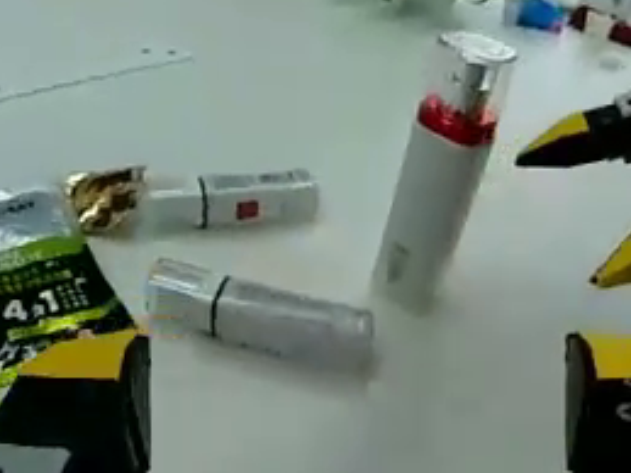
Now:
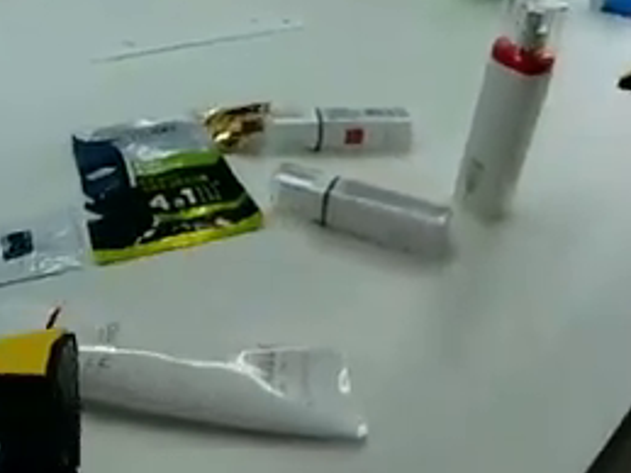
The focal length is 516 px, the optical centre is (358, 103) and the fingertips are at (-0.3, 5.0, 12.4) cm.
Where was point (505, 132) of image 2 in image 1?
[436, 212]
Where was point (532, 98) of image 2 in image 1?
[469, 173]
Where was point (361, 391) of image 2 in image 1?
out of view
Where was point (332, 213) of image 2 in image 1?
[222, 325]
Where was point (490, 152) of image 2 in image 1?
[417, 235]
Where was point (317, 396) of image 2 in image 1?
out of view
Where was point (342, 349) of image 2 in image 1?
out of view
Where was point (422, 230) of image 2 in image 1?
[336, 341]
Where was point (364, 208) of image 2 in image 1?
[262, 319]
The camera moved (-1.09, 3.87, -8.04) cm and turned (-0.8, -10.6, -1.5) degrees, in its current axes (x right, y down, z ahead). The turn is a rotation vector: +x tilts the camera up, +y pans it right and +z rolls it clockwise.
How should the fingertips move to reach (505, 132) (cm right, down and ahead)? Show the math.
Same point in image 1: (436, 212)
Lens distortion: small
Without the rotation = (436, 212) rotated by (0.8, 10.6, 1.5) degrees = (534, 213)
Disparity in y = 213 - 132 = 81 px
Pixels from centre = 213 - 103 = 110 px
Depth = (focal length * move down - pixels from centre * move ahead) / disparity = (516 * 3.87 - 110 * (-8.04)) / 81 = (1996.92 - (-884.4)) / 81 = 2881.32 / 81 = 35.6 cm
Right of the camera ≈ 10.5 cm
Down from the camera ≈ 2.1 cm
From the fingertips = (right, down, depth) - fingertips = (10.5, 2.1, 35.6) - (-0.3, 5.0, 12.4) = (10.8, -2.9, 23.2) cm
Would the fingertips close on that exact spot? no
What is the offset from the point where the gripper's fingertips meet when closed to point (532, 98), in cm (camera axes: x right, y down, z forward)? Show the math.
Same point in image 1: (469, 173)
Lens distortion: small
Without the rotation = (469, 173) rotated by (0.8, 10.6, 1.5) degrees = (572, 174)
Disparity in y = 174 - 98 = 76 px
Pixels from centre = 174 - 103 = 71 px
Depth = (focal length * move down - pixels from centre * move ahead) / disparity = (516 * 3.87 - 71 * (-8.04)) / 76 = (1996.92 - (-570.84)) / 76 = 2567.76 / 76 = 33.8 cm
Right of the camera ≈ 11.9 cm
Down from the camera ≈ -0.3 cm
From the fingertips = (right, down, depth) - fingertips = (11.9, -0.3, 33.8) - (-0.3, 5.0, 12.4) = (12.2, -5.3, 21.4) cm
Would the fingertips close on that exact spot? no
